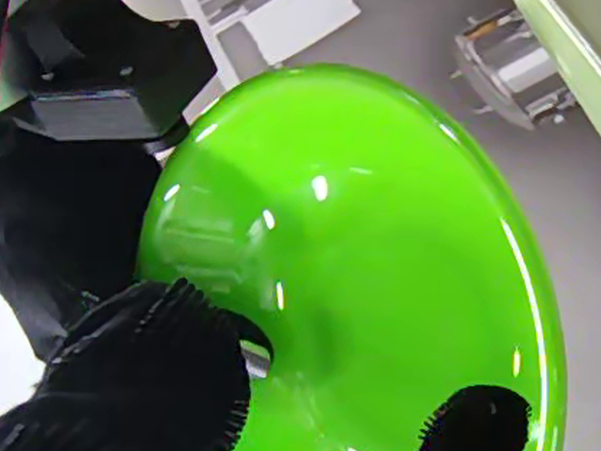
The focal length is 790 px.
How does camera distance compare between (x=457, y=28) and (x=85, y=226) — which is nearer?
(x=85, y=226)

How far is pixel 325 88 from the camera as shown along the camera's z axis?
0.243 meters

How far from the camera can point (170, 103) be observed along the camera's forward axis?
0.252 meters

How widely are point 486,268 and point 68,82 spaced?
12.9cm

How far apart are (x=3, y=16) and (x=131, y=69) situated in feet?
0.110

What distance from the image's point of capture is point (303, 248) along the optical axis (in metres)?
0.279

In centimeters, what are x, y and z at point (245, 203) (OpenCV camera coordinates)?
(-1.6, -0.6, 27.8)

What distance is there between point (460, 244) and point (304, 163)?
0.197 feet

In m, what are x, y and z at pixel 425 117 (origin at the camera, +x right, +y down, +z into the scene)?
(0.035, -0.030, 0.222)

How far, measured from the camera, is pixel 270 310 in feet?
0.959

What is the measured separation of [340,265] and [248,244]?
0.033 meters

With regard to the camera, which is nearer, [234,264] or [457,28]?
[234,264]

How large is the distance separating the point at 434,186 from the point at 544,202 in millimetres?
348

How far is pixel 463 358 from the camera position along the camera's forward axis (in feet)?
0.784

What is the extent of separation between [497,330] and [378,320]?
5.4 cm

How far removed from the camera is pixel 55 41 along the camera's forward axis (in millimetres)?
255

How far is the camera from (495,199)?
209mm

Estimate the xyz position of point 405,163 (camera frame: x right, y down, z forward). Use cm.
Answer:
(3.1, -1.8, 23.6)

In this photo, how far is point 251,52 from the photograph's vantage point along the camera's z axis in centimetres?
74.2

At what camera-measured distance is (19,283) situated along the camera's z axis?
0.293 m
